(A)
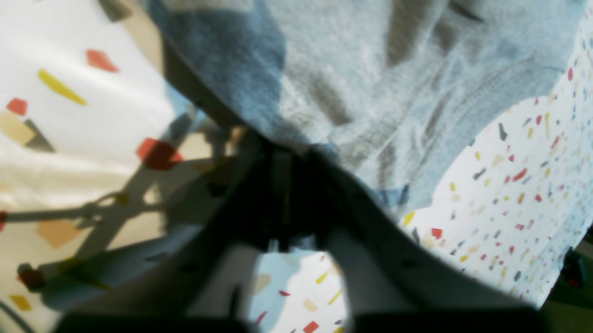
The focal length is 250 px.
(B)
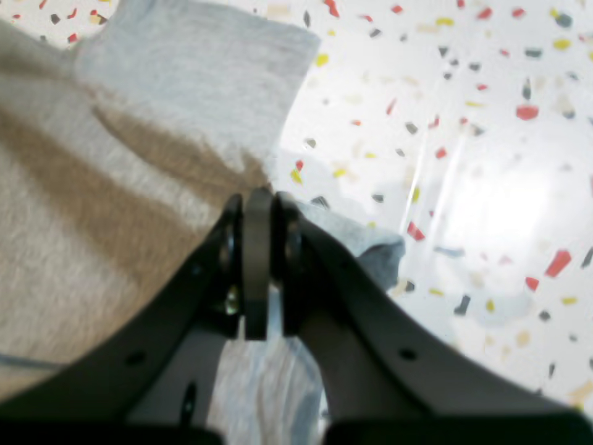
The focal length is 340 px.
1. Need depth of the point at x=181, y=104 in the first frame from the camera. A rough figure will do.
9cm
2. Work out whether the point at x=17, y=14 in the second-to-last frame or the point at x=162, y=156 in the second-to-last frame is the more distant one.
the point at x=162, y=156 in the second-to-last frame
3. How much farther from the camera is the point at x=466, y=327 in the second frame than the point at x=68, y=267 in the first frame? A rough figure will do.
14cm
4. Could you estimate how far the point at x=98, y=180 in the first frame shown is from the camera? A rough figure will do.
9cm
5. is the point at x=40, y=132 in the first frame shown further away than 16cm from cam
no
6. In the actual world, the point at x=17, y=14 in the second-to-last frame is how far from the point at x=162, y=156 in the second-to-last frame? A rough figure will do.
5cm
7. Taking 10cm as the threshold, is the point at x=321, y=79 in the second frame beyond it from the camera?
yes
